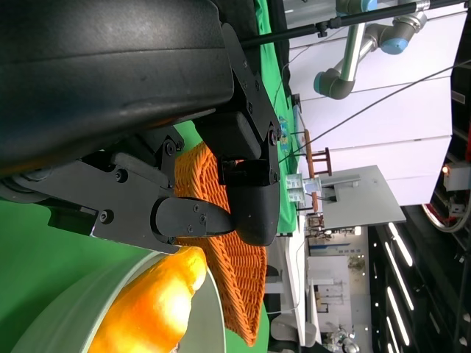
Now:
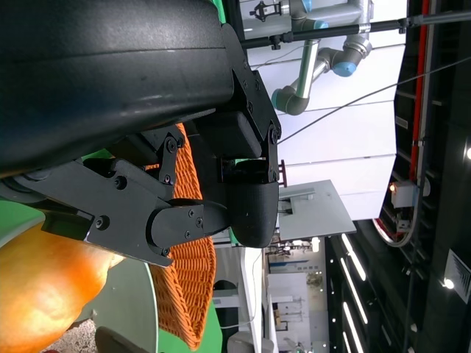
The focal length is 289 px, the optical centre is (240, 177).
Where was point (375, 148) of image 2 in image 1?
[427, 129]
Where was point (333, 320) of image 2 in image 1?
[376, 304]
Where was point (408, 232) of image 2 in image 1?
[463, 216]
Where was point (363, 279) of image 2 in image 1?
[410, 265]
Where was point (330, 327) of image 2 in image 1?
[372, 311]
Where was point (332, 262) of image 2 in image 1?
[375, 246]
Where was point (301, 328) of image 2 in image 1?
[342, 310]
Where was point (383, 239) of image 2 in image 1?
[433, 224]
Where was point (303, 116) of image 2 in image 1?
[350, 98]
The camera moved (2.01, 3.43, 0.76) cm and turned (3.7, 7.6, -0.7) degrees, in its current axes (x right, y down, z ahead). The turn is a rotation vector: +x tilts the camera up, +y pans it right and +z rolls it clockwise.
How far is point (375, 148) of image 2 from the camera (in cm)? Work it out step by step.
In image 1: (427, 129)
Lens distortion: small
Without the rotation = (427, 129) rotated by (-3.7, -7.6, 0.7) degrees = (376, 153)
Shift in y = 153 − 148 = 5 px, too small to triangulate
Depth ≈ 219.4 cm
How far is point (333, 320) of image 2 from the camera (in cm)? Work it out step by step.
In image 1: (376, 304)
Lens distortion: small
Without the rotation = (376, 304) rotated by (-3.7, -7.6, 0.7) degrees = (333, 321)
Shift in y = 321 − 320 = 1 px, too small to triangulate
Depth ≈ 581.4 cm
